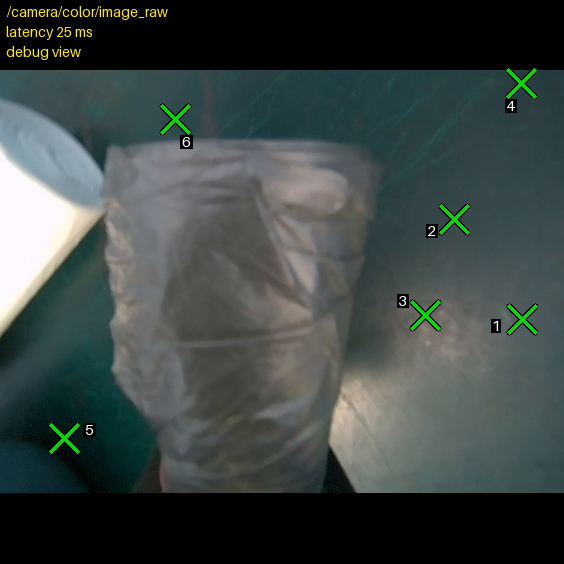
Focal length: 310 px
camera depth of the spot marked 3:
5 inches
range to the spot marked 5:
5 inches
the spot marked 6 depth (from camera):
4 inches
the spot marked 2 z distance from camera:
4 inches
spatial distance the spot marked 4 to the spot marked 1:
3 inches
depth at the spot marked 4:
4 inches
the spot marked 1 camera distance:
5 inches
